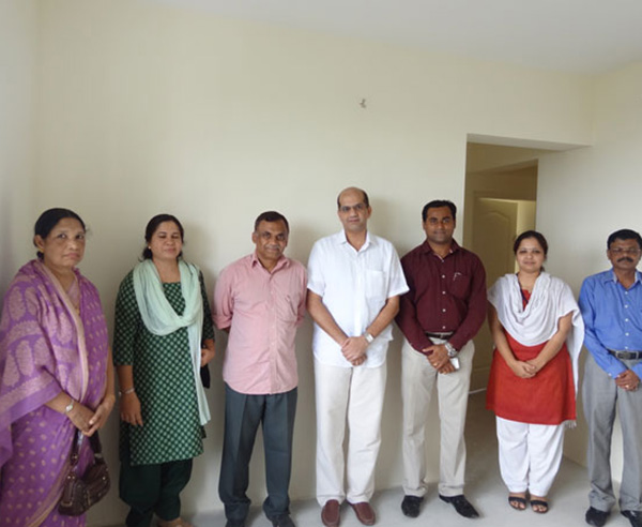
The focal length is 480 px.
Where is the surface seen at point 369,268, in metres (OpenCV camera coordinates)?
(0.26, 0.03, 2.60)

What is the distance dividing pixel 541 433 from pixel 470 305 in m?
0.86

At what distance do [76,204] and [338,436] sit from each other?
5.98 ft

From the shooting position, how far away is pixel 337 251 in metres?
2.59

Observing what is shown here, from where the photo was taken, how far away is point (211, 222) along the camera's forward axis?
2.63 metres

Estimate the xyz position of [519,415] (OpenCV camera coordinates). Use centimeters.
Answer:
(115, 88, 279)

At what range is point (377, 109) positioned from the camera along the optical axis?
2918 mm

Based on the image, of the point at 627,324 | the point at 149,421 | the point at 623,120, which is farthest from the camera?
the point at 623,120

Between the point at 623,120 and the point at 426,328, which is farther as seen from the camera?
the point at 623,120

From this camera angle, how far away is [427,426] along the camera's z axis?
3.09 metres

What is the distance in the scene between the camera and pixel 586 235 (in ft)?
11.6

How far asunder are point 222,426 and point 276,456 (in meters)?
0.39

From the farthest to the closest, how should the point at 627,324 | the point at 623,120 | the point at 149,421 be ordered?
the point at 623,120
the point at 627,324
the point at 149,421

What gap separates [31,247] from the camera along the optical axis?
88.7 inches

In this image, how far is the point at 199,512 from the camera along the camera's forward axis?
2.66 m

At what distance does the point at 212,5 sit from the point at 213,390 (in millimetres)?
2048

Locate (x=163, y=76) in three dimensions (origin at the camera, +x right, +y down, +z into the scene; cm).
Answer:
(-83, -98, 253)

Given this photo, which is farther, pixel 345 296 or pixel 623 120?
pixel 623 120

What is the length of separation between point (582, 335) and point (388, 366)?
1130 mm

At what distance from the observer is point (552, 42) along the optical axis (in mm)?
2883

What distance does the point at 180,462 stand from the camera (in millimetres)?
2365

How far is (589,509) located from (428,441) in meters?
0.95
